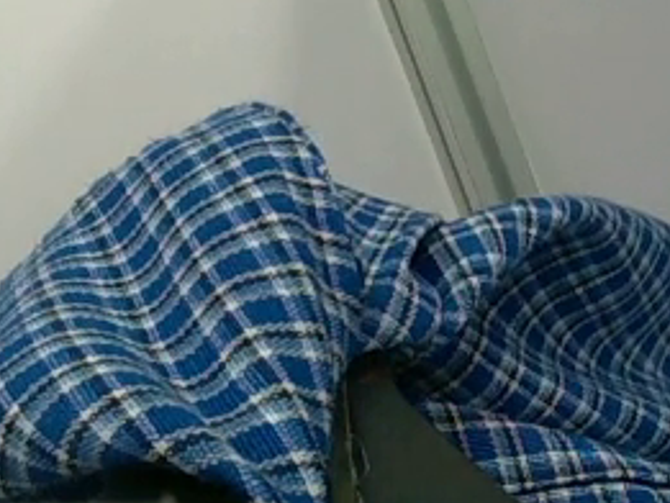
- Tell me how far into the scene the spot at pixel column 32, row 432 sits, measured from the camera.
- Approx. 9.5 centimeters
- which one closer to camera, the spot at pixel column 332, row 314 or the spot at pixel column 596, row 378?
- The spot at pixel column 332, row 314
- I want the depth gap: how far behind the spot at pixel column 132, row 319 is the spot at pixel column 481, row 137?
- Approx. 37.7 centimeters
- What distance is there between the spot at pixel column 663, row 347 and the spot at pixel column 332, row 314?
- Approx. 7.9 centimeters
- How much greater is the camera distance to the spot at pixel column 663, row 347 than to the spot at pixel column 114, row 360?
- Approx. 6.5 centimeters
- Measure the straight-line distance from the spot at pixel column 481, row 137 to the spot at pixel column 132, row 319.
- Approx. 39.4 centimeters
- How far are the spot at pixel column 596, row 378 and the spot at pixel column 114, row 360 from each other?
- Approx. 8.4 centimeters
